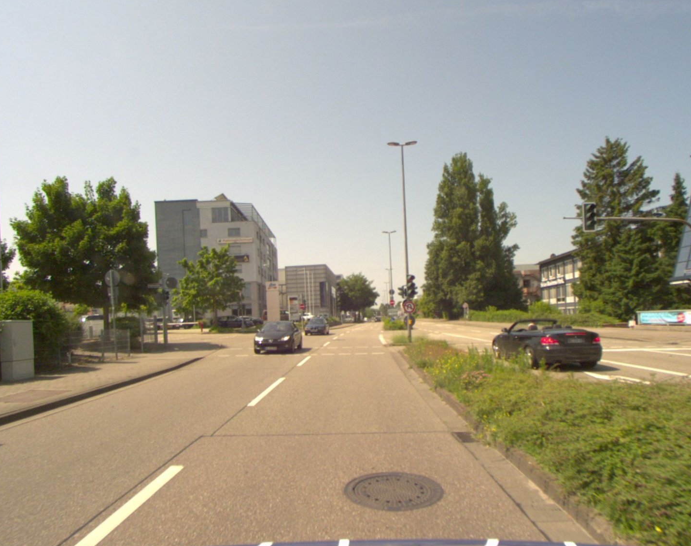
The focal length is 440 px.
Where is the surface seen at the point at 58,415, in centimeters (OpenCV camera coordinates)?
(-529, 263, 782)

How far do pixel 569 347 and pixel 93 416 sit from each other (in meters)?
10.6

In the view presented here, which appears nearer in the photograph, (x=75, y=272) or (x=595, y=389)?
(x=595, y=389)

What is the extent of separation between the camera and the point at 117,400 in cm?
905

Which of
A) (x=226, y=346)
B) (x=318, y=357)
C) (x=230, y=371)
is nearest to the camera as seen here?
(x=230, y=371)

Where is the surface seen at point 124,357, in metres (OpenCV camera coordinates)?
(-9.01, 3.49, 17.59)

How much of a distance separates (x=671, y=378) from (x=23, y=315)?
1664 centimetres

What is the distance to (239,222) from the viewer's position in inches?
2768

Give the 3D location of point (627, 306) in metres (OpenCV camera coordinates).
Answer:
(22.92, 2.89, 35.80)

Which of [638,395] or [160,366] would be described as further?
[160,366]

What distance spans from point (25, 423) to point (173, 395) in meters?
2.81

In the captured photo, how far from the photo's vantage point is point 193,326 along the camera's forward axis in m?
55.3

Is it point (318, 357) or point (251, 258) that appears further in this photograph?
point (251, 258)

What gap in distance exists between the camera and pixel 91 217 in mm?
22204

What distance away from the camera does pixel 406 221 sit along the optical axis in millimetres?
22653

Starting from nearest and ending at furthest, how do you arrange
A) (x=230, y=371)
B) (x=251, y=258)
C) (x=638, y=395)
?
1. (x=638, y=395)
2. (x=230, y=371)
3. (x=251, y=258)

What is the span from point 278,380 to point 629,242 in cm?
3647

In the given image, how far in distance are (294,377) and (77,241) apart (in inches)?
558

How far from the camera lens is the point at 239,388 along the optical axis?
404 inches

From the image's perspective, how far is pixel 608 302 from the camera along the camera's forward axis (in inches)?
1627

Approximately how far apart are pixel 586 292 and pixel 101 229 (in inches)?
1633

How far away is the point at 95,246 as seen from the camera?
20407 mm

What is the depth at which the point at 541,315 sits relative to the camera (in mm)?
43429
